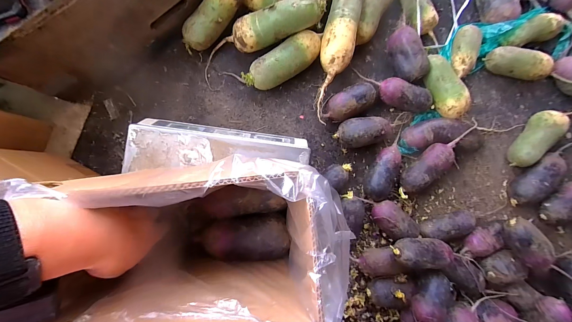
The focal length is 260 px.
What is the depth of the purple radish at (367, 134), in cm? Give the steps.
Edges: (336, 137), (392, 126)
Physical size ≈ 12.8 cm
Size in pixels = sqrt((392 - 336)^2 + (137 - 126)^2) = 57 px
Distance from the camera = focal length * physical size / size in pixels = 260 * 12.8 / 57 = 58.4 cm
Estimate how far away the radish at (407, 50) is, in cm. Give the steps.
Edges: (398, 28), (417, 79)
Physical size ≈ 12.4 cm
Size in pixels = sqrt((417 - 398)^2 + (79 - 28)^2) = 54 px
Distance from the camera = focal length * physical size / size in pixels = 260 * 12.4 / 54 = 59.7 cm
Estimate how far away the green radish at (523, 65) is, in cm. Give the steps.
Edges: (485, 58), (552, 69)
Physical size ≈ 15.8 cm
Size in pixels = sqrt((552 - 485)^2 + (69 - 58)^2) = 68 px
Distance from the camera = focal length * physical size / size in pixels = 260 * 15.8 / 68 = 60.4 cm
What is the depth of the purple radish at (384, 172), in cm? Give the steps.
Edges: (397, 146), (369, 197)
Physical size ≈ 13.3 cm
Size in pixels = sqrt((397 - 369)^2 + (197 - 146)^2) = 58 px
Distance from the camera = focal length * physical size / size in pixels = 260 * 13.3 / 58 = 59.6 cm
